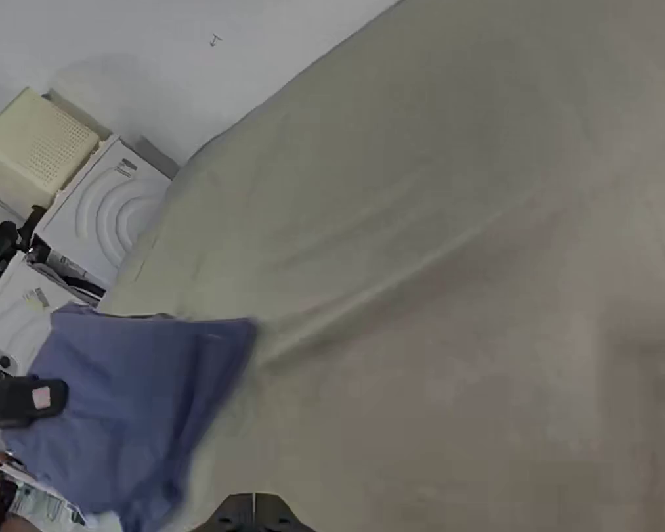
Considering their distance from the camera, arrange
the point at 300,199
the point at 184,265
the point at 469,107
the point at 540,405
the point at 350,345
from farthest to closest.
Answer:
1. the point at 184,265
2. the point at 300,199
3. the point at 469,107
4. the point at 350,345
5. the point at 540,405

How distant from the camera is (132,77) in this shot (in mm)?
1214

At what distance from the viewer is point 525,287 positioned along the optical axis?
0.154 m

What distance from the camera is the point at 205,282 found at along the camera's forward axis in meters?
0.414

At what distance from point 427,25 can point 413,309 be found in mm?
497

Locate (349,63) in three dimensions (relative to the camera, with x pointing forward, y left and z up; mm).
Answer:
(642, -46, 376)

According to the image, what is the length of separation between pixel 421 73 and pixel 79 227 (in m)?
1.233

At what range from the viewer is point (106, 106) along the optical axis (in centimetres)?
133.2

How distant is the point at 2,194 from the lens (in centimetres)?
145.1

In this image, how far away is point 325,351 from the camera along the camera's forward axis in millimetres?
210

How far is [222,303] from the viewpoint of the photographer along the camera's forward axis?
13.55 inches

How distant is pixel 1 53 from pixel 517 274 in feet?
6.725

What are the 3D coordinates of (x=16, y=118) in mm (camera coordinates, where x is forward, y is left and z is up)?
(1106, 1248, 699)

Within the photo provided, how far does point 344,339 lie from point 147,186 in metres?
1.427

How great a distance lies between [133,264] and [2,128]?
1004 millimetres

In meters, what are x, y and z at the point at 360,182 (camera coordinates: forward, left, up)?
(0.311, -0.024, 0.070)

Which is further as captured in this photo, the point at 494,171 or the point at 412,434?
the point at 494,171

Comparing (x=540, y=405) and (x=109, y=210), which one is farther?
(x=109, y=210)

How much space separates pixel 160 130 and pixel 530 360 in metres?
1.617

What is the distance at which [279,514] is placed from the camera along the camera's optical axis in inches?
3.22

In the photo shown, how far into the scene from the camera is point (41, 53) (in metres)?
1.103

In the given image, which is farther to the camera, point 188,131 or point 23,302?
point 188,131

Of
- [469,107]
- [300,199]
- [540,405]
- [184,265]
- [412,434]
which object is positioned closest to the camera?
[540,405]
